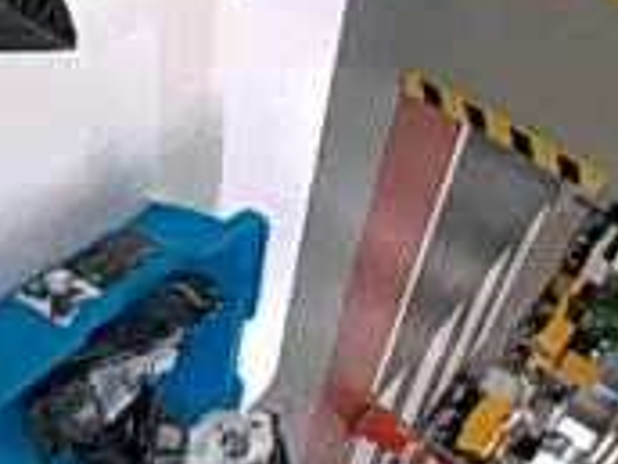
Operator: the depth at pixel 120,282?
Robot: ~0.46 meters
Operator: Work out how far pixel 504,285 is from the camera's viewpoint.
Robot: ~7.20 meters
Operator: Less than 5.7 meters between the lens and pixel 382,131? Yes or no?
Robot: yes
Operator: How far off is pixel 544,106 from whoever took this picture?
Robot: ~2.53 meters
